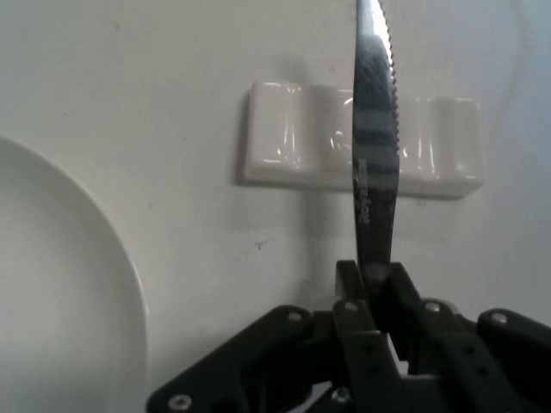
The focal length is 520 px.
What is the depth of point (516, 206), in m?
0.243
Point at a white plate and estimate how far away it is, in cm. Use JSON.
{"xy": [65, 293], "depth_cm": 21.0}
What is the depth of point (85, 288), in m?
0.208
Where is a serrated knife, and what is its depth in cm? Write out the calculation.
Location: (375, 164)
Edges: (352, 149), (399, 149)
Span in pixels = 399 - 352 = 47 px
Actual span: about 1.5 cm
Depth = focal length * actual span / span in pixels = 520 * 1.5 / 47 = 16.6 cm
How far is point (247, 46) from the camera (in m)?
0.242
